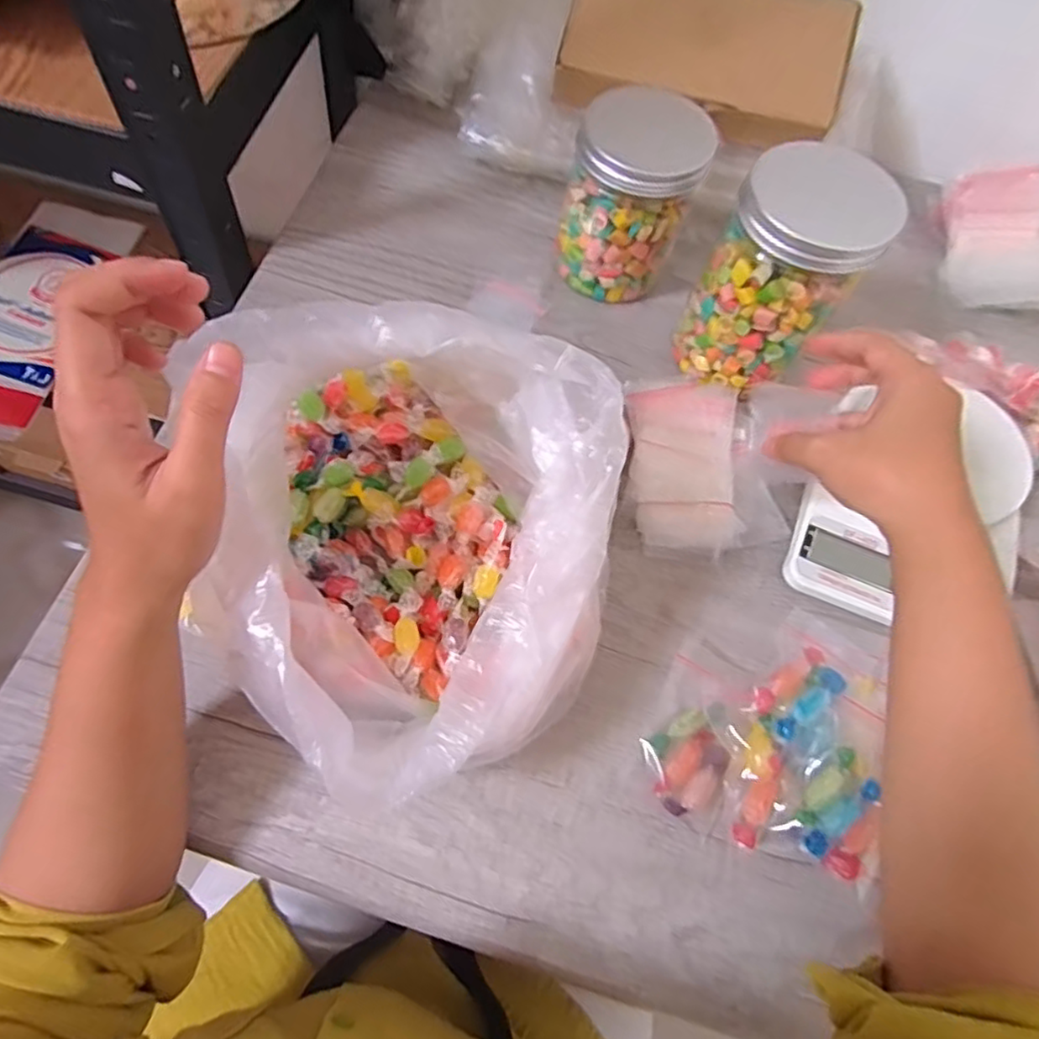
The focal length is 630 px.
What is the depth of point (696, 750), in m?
0.343
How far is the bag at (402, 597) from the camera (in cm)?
31.9
